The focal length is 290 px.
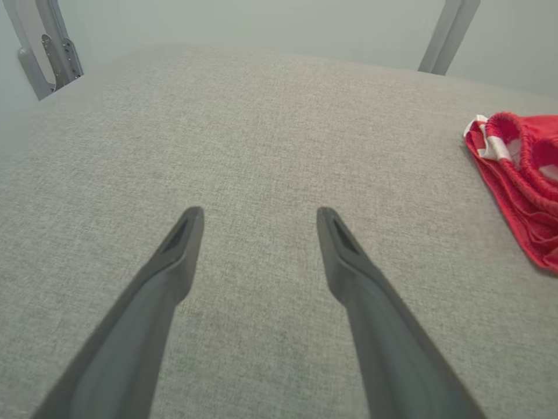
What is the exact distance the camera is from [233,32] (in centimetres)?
67.5

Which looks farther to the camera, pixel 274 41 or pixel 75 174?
pixel 274 41

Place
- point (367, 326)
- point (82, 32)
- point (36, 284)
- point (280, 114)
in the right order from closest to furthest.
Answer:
1. point (367, 326)
2. point (36, 284)
3. point (280, 114)
4. point (82, 32)

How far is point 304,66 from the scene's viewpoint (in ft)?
1.200

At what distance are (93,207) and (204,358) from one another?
0.121 metres

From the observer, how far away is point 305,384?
135 mm

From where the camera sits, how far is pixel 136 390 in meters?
0.060

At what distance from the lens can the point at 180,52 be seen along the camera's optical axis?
38.2 cm

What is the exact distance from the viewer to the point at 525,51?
0.635 m

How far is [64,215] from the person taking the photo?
17.2 cm

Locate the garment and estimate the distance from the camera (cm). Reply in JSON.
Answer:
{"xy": [554, 191], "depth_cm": 18.7}

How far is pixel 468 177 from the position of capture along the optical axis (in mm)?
228

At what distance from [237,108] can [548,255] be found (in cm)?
25.5

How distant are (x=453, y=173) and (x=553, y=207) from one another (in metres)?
0.064

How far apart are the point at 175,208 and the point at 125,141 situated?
3.54 inches

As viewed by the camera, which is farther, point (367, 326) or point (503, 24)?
point (503, 24)

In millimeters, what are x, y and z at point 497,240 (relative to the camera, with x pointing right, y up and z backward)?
(140, -20, -193)

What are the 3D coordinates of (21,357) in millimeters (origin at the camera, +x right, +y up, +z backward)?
(-126, -73, -125)
